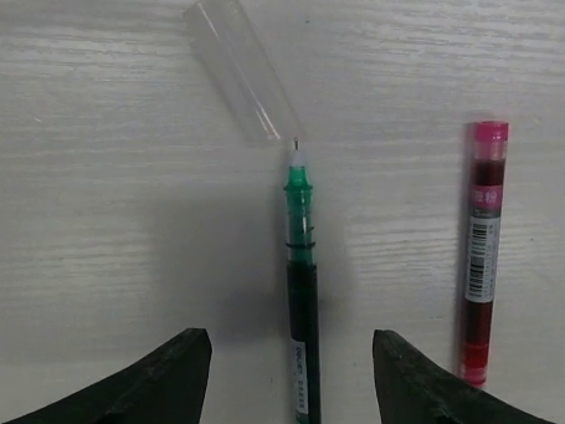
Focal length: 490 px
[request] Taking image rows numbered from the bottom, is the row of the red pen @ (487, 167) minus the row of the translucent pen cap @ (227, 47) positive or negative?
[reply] negative
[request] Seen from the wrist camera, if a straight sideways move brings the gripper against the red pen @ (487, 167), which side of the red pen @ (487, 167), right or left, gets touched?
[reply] left
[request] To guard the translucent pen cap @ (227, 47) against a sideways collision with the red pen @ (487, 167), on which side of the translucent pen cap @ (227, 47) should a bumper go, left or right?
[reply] right
